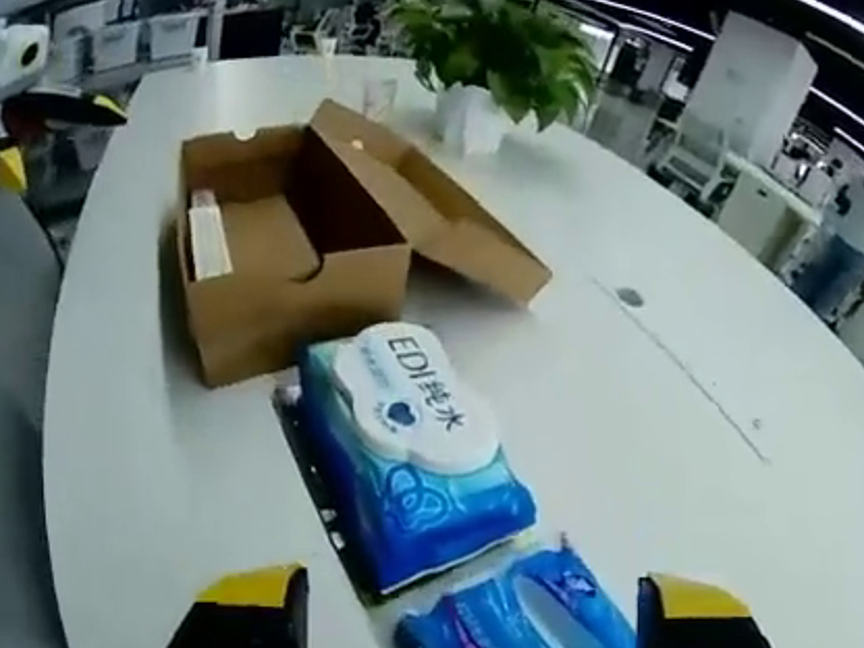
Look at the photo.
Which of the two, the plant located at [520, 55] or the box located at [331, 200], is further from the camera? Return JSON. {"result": "plant"}
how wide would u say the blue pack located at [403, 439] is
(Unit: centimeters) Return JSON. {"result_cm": 10}
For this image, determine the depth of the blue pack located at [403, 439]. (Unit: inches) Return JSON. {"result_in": 8}
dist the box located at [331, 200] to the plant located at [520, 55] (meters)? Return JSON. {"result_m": 0.45}
